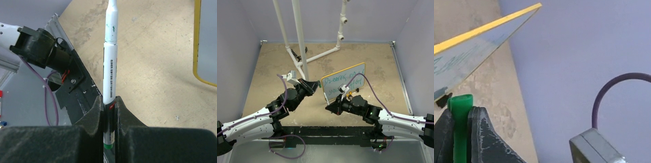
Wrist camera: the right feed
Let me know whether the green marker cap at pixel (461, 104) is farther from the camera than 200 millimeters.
No.
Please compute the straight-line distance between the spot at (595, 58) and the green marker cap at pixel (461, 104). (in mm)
670 millimeters.
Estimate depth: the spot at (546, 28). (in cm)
83.6 centimeters.
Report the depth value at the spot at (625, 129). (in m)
0.744 meters.
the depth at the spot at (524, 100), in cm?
84.5 centimeters.
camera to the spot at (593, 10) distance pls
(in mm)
789 millimeters.
